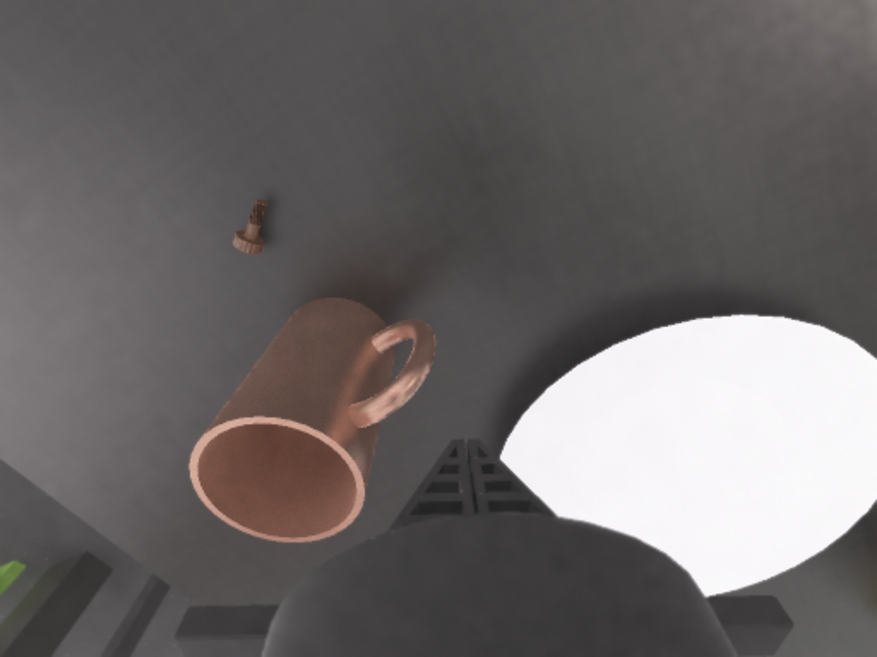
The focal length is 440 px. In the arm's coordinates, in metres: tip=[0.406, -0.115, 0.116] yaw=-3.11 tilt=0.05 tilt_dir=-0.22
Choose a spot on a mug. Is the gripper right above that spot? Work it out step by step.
Mug: pixel (317, 401)
Spot straight below the gripper: (458, 283)
Error right in the image ~ -0.055 m
Error up in the image ~ -0.012 m
Image right, in the arm's axes = (cos(yaw), sin(yaw)) = (cos(-3.11), sin(-3.11)) = (-1.000, -0.032)
Image up, in the arm's axes = (-sin(yaw), cos(yaw)) = (0.032, -1.000)
Move = error right * image right + error up * image up = -0.055 * (-1.000, -0.032) + (-0.012) * (0.032, -1.000) = (0.055, 0.014) m
Goal = tip + move = (0.406, -0.115) + (0.055, 0.014) = (0.461, -0.101) m
Length of the move = sqrt(0.055**2 + 0.014**2) = 0.057 m
Lined up (within 0.02 m)? 0.057 >= 0.02, so no
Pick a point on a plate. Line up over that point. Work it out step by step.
Plate: pixel (711, 443)
Spot straight below the gripper: (458, 283)
Error right in the image ~ 0.168 m
Error up in the image ~ -0.109 m
Image right, in the arm's axes = (cos(yaw), sin(yaw)) = (cos(-3.11), sin(-3.11)) = (-1.000, -0.032)
Image up, in the arm's axes = (-sin(yaw), cos(yaw)) = (0.032, -1.000)
Move = error right * image right + error up * image up = 0.168 * (-1.000, -0.032) + (-0.109) * (0.032, -1.000) = (-0.171, 0.104) m
Goal = tip + move = (0.406, -0.115) + (-0.171, 0.104) = (0.235, -0.011) m
Length of the move = sqrt((-0.171)**2 + 0.104**2) = 0.200 m
Lined up already (within 0.02 m)? 0.200 >= 0.02, so no
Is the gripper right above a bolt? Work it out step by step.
Bolt: pixel (252, 233)
Spot straight below the gripper: (458, 283)
Error right in the image ~ -0.105 m
Error up in the image ~ 0.030 m
Image right, in the arm's axes = (cos(yaw), sin(yaw)) = (cos(-3.11), sin(-3.11)) = (-1.000, -0.032)
Image up, in the arm's axes = (-sin(yaw), cos(yaw)) = (0.032, -1.000)
Move = error right * image right + error up * image up = -0.105 * (-1.000, -0.032) + 0.030 * (0.032, -1.000) = (0.106, -0.027) m
Goal = tip + move = (0.406, -0.115) + (0.106, -0.027) = (0.512, -0.142) m
Length of the move = sqrt(0.106**2 + (-0.027)**2) = 0.109 m
Lined up (within 0.02 m)? 0.109 >= 0.02, so no
